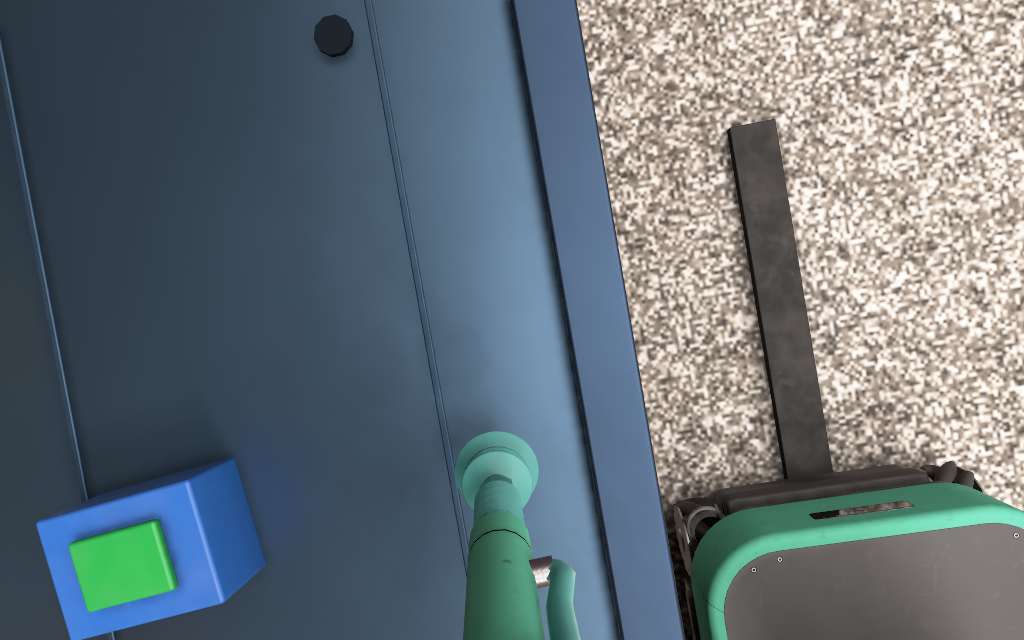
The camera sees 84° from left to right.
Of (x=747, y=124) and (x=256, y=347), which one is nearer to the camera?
(x=256, y=347)

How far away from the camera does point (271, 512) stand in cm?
30.2

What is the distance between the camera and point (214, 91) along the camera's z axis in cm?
29.7

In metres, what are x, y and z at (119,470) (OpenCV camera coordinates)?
(-0.211, 0.081, 0.308)

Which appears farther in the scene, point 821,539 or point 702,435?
point 702,435

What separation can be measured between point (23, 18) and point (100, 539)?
273 millimetres

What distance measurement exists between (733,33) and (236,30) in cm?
98.6

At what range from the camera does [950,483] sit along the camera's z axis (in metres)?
0.877

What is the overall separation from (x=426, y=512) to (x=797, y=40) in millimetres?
1095

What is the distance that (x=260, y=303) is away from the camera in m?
0.299

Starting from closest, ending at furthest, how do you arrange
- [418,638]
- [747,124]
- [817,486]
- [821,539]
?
[418,638], [821,539], [817,486], [747,124]

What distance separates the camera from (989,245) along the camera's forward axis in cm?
101.1

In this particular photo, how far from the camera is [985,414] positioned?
1021mm

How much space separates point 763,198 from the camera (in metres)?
1.014

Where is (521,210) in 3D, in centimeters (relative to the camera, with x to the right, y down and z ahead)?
(0.5, -5.5, 28.6)

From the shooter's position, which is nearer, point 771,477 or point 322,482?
point 322,482

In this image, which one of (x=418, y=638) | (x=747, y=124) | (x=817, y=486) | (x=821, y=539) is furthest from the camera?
(x=747, y=124)

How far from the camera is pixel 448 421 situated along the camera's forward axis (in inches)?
11.53

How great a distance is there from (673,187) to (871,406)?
534 millimetres

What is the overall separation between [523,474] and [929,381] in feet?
3.631

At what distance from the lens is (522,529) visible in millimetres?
163

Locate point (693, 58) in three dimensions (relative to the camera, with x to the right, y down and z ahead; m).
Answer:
(0.330, -0.475, 1.039)

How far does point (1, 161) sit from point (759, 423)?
1.078 m
